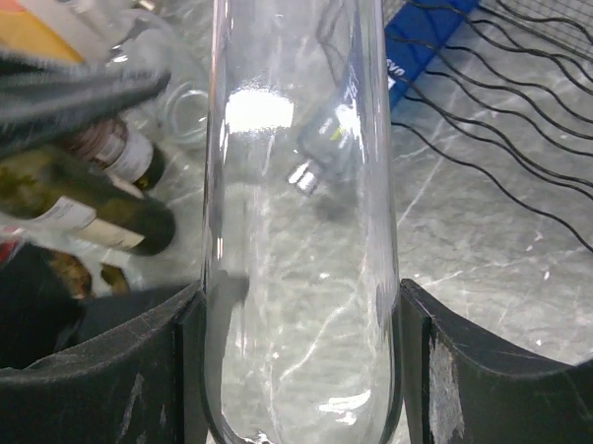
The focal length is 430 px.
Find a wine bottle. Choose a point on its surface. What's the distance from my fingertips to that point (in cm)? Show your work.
Where the fingertips would meet: pixel (312, 288), depth: about 14.9 cm
Wine bottle: pixel (43, 187), depth: about 35.1 cm
Ahead = object depth - fingertip depth = 35.1 - 14.9 = 20.2 cm
Right of the fingertips: about -23.0 cm
Down from the fingertips: about -5.7 cm
Distance = sqrt(ahead^2 + right^2 + down^2) = sqrt(20.2^2 + (-23.0)^2 + (-5.7)^2) = 31.1 cm
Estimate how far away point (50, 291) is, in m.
0.17
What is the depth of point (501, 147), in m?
0.46
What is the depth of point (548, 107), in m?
0.47
